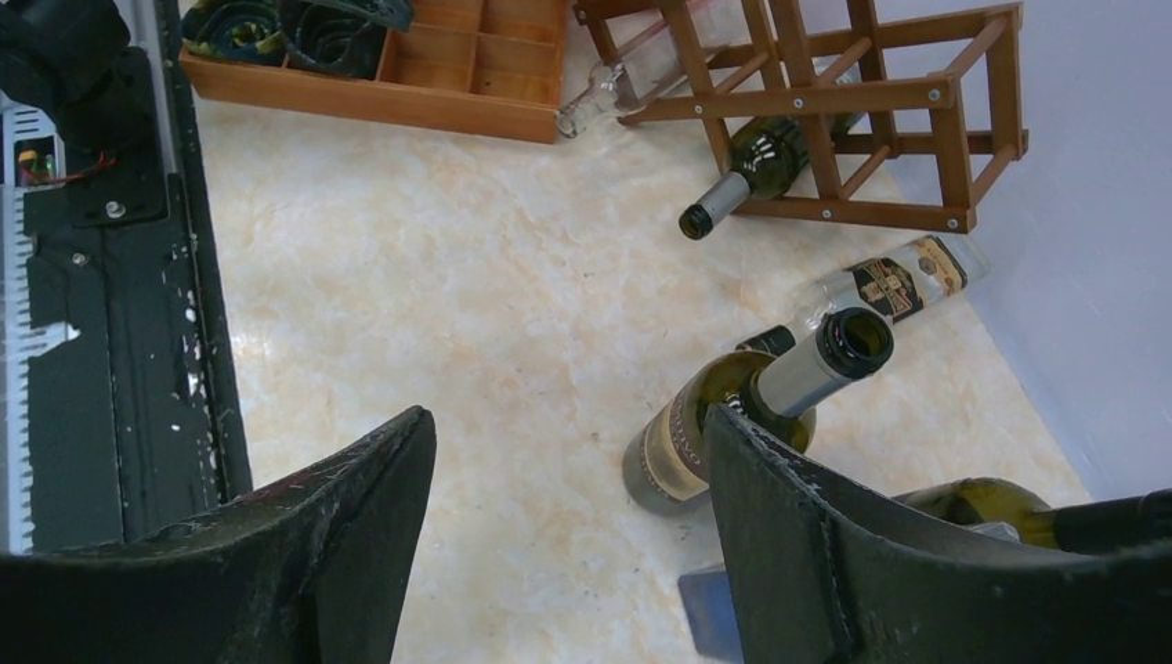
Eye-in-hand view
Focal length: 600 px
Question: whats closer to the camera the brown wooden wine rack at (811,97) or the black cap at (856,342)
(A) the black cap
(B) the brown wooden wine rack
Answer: A

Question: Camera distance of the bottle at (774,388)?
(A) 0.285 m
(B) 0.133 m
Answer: A

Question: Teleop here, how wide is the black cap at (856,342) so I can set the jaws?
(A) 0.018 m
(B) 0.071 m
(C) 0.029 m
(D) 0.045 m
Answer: C

